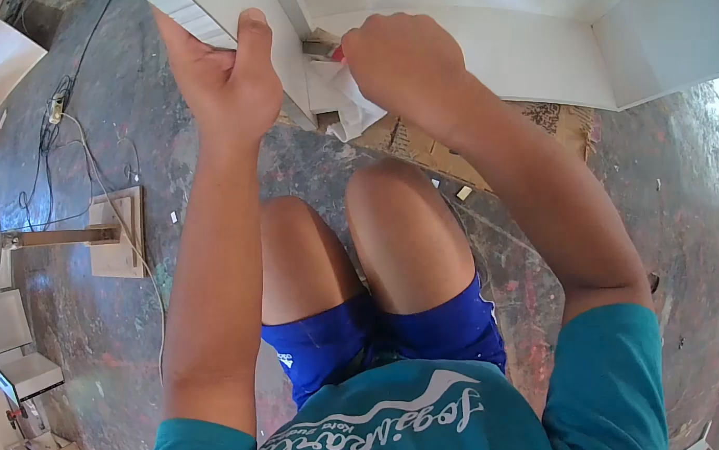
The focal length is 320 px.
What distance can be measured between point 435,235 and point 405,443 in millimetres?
263

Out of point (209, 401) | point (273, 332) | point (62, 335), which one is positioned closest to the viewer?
point (209, 401)

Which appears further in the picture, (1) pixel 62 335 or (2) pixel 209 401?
(1) pixel 62 335

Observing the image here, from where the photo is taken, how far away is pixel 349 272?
0.506 m

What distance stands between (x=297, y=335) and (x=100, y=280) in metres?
1.037

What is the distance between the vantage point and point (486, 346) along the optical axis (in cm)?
46.6

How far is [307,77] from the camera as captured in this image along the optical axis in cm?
36.6

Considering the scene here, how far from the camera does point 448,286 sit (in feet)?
1.421

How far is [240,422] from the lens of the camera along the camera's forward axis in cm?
25.9

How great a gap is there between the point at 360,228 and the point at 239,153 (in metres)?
0.248

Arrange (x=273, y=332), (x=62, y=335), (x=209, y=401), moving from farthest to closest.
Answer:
(x=62, y=335), (x=273, y=332), (x=209, y=401)

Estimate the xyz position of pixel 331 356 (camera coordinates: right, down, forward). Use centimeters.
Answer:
(-4.0, 20.1, 46.5)

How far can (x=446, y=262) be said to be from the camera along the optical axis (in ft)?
1.395

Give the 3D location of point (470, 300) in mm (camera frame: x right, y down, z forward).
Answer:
(175, 111, 469)

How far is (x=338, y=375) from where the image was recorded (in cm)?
46.6

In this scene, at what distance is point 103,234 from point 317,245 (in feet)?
2.957

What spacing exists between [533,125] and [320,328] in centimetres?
39.5

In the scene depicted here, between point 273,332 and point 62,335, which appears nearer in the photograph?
point 273,332

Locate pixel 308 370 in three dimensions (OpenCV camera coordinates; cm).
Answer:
(-7.8, 23.0, 47.1)

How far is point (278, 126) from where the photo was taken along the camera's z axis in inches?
32.75

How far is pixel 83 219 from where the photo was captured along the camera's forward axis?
98.2cm

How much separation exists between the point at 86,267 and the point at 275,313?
1119mm
